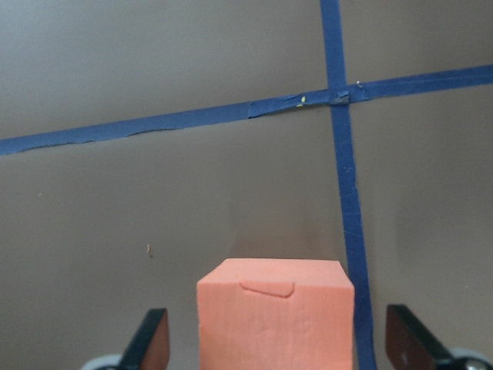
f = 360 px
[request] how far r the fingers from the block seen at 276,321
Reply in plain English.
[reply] Straight-line range from the fingertips to the block seen at 276,321: 2.6 centimetres.
